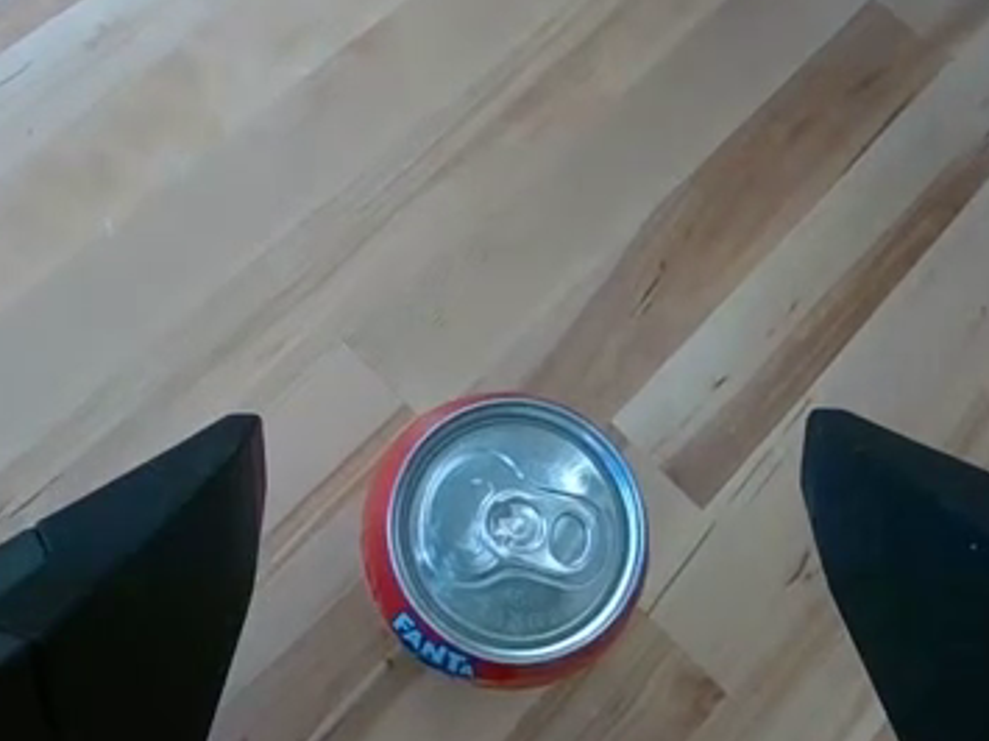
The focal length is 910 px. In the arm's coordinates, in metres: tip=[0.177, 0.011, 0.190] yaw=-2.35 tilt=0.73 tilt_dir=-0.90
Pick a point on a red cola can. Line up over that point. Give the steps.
Red cola can: pixel (508, 508)
Where the gripper would land: (462, 544)
Error right in the picture ≈ 0.009 m
Error up in the picture ≈ 0.008 m
Picture right, in the arm's axes = (cos(yaw), sin(yaw)) = (cos(-2.35), sin(-2.35)) = (-0.703, -0.711)
Picture up, in the arm's axes = (-sin(yaw), cos(yaw)) = (0.711, -0.703)
Move = error right × picture right + error up × picture up = 0.009 × (-0.703, -0.711) + 0.008 × (0.711, -0.703) = (-0.001, -0.012) m
Goal = tip + move = (0.177, 0.011) + (-0.001, -0.012) = (0.176, -0.001) m
Length of the move = √((-0.001)² + (-0.012)²) = 0.012 m
Lined up before the move (within 0.02 m)? 0.012 < 0.02, so yes
